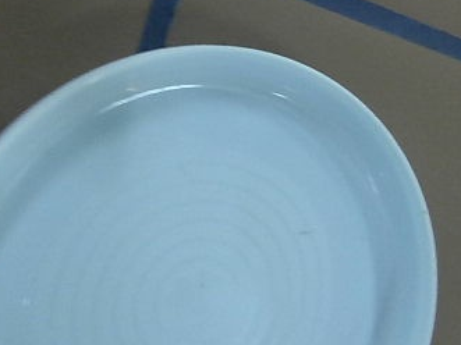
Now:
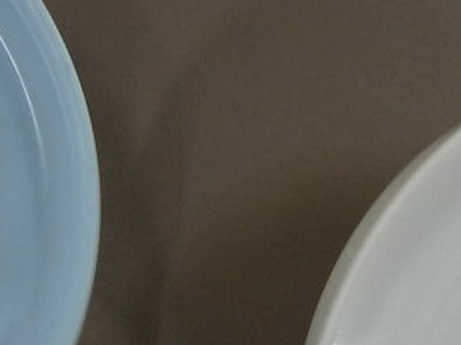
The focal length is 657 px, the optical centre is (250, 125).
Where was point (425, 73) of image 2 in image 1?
out of view
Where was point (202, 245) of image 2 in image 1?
[455, 303]
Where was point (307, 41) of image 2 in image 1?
out of view
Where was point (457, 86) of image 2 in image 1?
out of view
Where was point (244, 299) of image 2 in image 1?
out of view
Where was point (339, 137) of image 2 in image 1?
out of view
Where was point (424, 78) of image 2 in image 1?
out of view
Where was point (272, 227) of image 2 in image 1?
out of view
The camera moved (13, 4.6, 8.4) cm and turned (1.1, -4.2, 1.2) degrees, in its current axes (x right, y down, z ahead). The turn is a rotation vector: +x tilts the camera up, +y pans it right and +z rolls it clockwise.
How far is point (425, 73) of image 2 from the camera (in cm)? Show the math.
In image 1: out of view, so can't triangulate
Depth by eye ≈ 22.9 cm
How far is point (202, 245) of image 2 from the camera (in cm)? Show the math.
In image 1: (455, 303)
Lens distortion: small
Without the rotation = (455, 303) rotated by (-1.1, 4.2, -1.2) degrees = (514, 317)
Shift in x = 514 - 202 = 312 px
Pixels from centre = 514 - 250 = 264 px
Depth = (focal length · move right - pixels from centre · move ahead) / shift = (657 · 13 - 264 · 8.4) / 312 = (8541 - 2217.6) / 312 = 6323.4 / 312 = 20.3 cm
